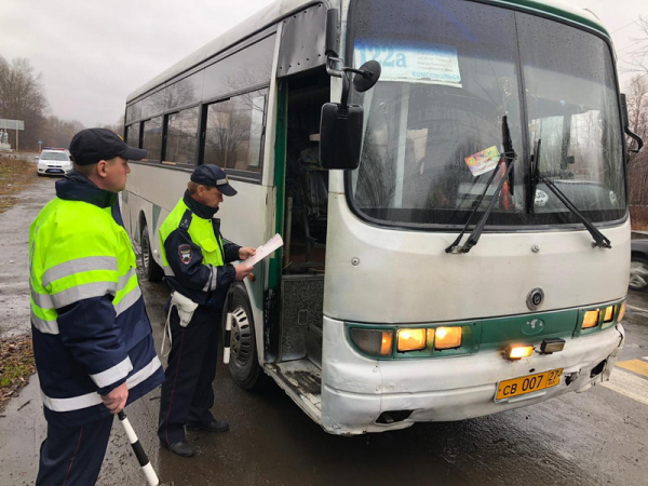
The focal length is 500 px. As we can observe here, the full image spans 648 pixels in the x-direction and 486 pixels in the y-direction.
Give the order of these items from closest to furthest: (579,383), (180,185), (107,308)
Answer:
(107,308)
(579,383)
(180,185)

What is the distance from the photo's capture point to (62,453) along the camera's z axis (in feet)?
7.61

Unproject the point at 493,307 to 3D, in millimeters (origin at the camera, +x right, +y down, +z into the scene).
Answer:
(1000, 380, 2934)

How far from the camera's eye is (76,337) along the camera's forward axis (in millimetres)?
2102

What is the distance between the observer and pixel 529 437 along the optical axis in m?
3.86

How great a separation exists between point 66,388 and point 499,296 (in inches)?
92.0

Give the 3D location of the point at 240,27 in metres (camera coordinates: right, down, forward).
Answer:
(-0.76, -1.97, 4.53)

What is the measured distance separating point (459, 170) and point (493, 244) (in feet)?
1.56

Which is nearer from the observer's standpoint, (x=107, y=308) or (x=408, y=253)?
(x=107, y=308)

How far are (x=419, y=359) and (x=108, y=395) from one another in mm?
1614

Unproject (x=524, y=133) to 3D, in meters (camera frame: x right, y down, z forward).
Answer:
(1.22, -0.67, 3.02)

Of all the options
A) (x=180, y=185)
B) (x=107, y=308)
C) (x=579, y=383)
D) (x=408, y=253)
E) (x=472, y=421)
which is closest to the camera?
(x=107, y=308)

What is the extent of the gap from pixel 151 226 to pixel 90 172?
18.5 feet

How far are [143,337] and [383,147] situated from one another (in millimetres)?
1648

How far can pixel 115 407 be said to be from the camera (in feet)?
7.36

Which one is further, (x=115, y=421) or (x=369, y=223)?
(x=115, y=421)

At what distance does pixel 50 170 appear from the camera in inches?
1350

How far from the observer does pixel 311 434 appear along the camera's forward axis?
377 cm

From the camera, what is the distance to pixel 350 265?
2.73 metres

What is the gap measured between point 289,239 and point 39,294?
2162mm

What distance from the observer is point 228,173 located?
4590mm

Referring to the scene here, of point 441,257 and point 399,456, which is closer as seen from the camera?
point 441,257

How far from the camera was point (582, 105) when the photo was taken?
11.0 feet
